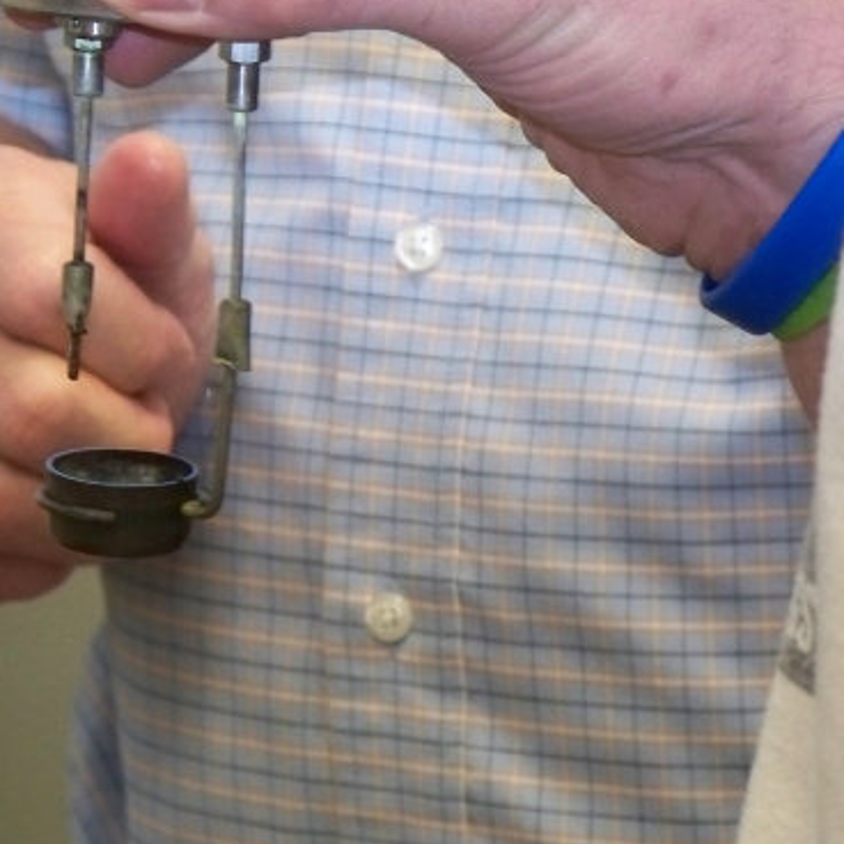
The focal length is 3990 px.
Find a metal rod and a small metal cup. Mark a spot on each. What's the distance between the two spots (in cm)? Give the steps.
Metal rod: at (81, 239), depth ≈ 69.1 cm
Small metal cup: at (136, 491), depth ≈ 70.0 cm
Gap across the image ≈ 4.5 cm
Depth gap = 70.0 − 69.1 = 0.9 cm
Straight-line distance = √(gap across the image² + depth gap²) = √(4.5² + 0.9²) = 4.6 cm
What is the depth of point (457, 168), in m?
0.84
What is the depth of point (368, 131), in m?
0.85
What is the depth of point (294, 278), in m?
0.85
